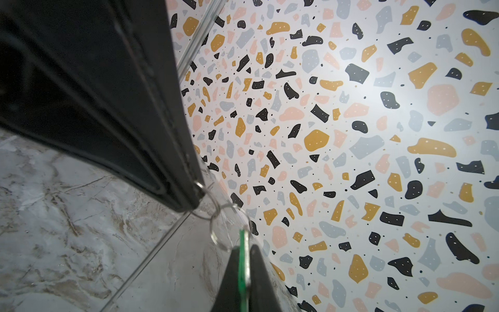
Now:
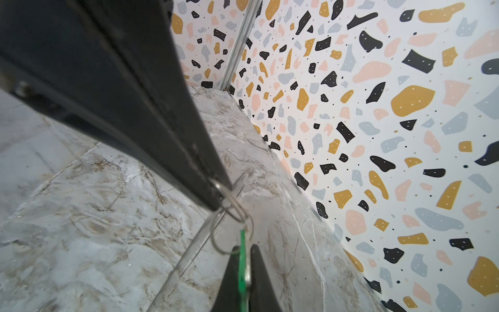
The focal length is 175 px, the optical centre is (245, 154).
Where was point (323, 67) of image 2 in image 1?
[258, 103]
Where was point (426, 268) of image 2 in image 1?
[326, 269]
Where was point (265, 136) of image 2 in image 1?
[204, 157]
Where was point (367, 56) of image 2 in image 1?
[289, 102]
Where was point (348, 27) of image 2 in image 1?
[277, 77]
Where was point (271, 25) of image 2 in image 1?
[216, 56]
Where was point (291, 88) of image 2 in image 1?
[231, 116]
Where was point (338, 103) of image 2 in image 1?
[268, 135]
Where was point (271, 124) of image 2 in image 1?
[211, 146]
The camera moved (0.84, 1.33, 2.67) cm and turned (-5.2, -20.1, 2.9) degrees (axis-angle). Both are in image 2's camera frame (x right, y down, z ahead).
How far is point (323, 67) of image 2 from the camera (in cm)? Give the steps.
In image 1: (258, 103)
Lens distortion: small, but non-square pixels can throw off triangulation
Estimated depth ~ 49.6 cm
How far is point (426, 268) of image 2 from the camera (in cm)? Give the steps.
In image 1: (326, 269)
Lens distortion: small, but non-square pixels can throw off triangulation
Estimated depth ~ 36.7 cm
